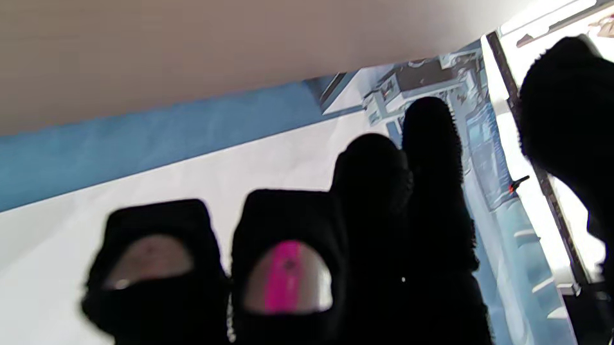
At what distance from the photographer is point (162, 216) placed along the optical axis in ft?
0.22

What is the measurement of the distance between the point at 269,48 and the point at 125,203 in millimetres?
276

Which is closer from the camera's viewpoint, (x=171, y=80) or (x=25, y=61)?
(x=25, y=61)

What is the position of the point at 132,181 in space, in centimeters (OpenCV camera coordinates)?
(-23.0, 1.1, 48.5)

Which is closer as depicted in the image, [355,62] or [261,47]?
[261,47]

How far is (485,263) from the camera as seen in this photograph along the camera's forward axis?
3.074 ft

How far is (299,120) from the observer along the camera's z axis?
2.120 ft

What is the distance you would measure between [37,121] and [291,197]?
395 mm

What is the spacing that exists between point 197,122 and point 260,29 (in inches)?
9.64

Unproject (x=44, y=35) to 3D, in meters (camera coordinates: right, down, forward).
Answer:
(-0.166, -0.087, 0.230)

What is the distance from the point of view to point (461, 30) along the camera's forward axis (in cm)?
69.0

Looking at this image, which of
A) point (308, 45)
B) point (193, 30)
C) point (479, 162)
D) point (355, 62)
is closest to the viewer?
point (193, 30)

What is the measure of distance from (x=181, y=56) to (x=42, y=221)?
0.27 m

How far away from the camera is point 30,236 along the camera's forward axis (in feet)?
1.37

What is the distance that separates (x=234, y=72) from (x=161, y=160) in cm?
17.5

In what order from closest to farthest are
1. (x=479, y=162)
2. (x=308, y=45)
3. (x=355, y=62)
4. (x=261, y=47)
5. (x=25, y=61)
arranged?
(x=25, y=61) → (x=261, y=47) → (x=308, y=45) → (x=355, y=62) → (x=479, y=162)

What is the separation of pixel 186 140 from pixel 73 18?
31.4 centimetres

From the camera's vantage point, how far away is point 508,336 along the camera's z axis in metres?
0.95

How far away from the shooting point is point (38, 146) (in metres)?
0.43

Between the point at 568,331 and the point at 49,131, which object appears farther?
the point at 568,331

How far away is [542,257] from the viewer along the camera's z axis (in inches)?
43.57

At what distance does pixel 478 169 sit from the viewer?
984mm

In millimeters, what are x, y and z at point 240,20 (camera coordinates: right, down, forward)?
(-57, -132, 304)
